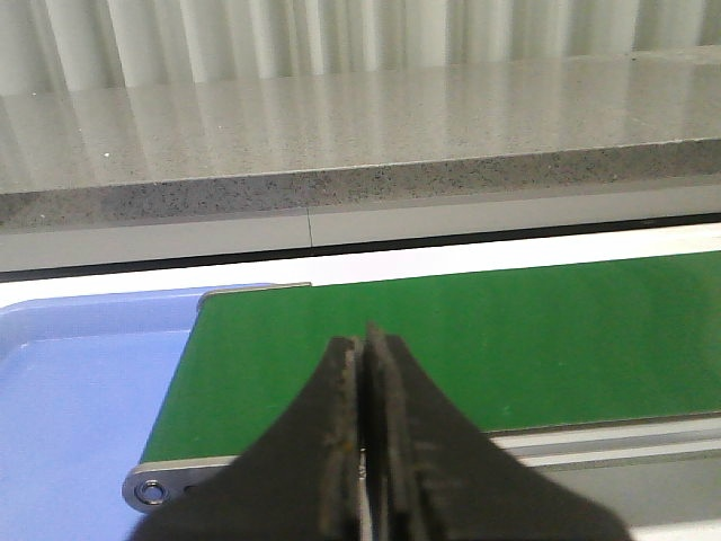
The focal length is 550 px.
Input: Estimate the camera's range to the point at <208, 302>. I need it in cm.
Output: 37.8 centimeters
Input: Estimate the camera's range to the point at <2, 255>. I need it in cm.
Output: 57.3 centimeters
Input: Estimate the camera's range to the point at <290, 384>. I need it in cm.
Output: 29.9 centimeters
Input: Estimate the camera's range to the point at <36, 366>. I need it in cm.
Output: 43.6 centimeters
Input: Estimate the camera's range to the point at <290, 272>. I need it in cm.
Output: 55.4 centimeters
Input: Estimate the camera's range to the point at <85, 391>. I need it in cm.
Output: 40.6 centimeters
